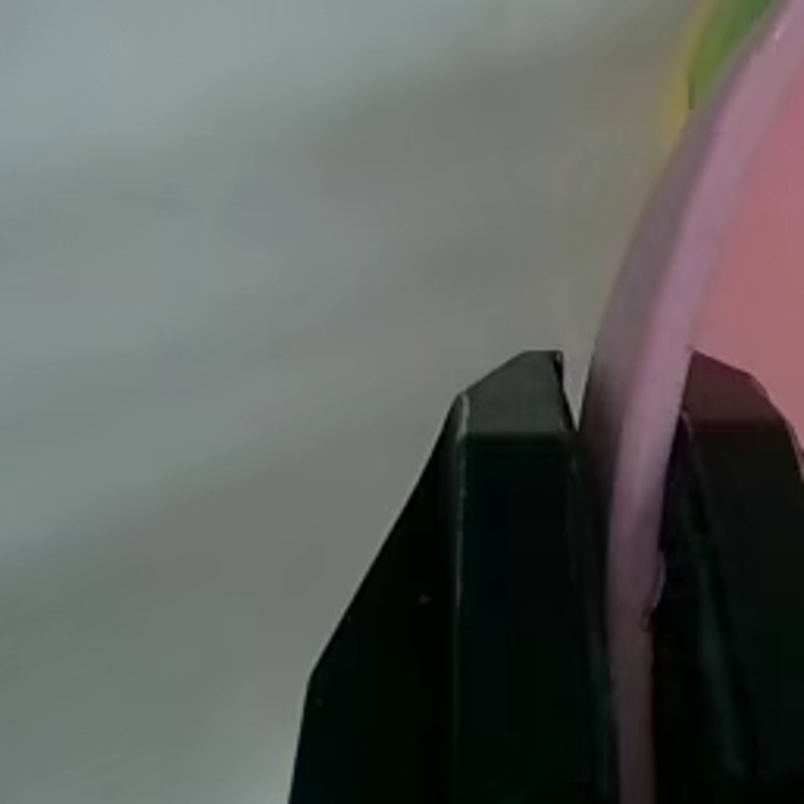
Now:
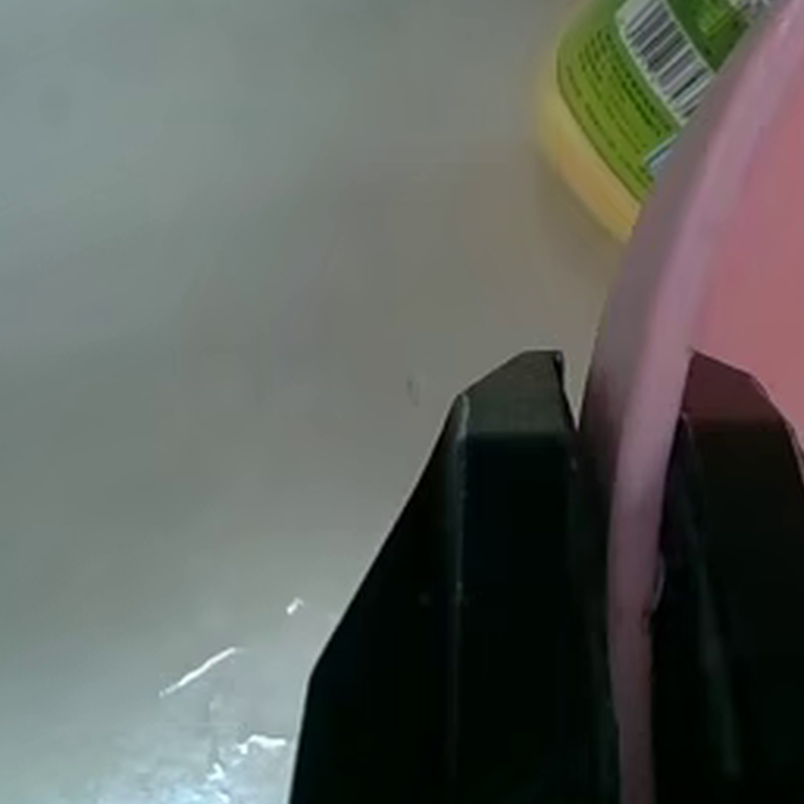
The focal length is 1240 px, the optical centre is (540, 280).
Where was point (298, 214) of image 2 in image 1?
[408, 282]
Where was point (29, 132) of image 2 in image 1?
[133, 230]
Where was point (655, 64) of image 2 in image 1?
hidden
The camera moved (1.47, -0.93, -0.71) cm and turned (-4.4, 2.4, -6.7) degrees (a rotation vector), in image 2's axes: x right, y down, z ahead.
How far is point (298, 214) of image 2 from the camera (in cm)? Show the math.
In image 1: (408, 282)
Lens distortion: small
With the camera's turn undone = (408, 282) rotated by (4.4, -2.4, 6.7) degrees = (361, 168)
Shift in x = 361 - 298 = 63 px
Pixels from centre = 361 - 540 = -179 px
Depth = (focal length * move right - pixels from centre * move ahead) / shift = (1240 * 1.47 - (-179) * (-0.71)) / 63 = (1822.8 - 127.09) / 63 = 1695.71 / 63 = 26.9 cm
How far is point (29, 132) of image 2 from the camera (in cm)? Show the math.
In image 1: (133, 230)
Lens distortion: small
With the camera's turn undone = (133, 230) rotated by (4.4, -2.4, 6.7) degrees = (86, 81)
Shift in x = 86 - 29 = 57 px
Pixels from centre = 86 - 540 = -454 px
Depth = (focal length * move right - pixels from centre * move ahead) / shift = (1240 * 1.47 - (-454) * (-0.71)) / 57 = (1822.8 - 322.34) / 57 = 1500.46 / 57 = 26.3 cm
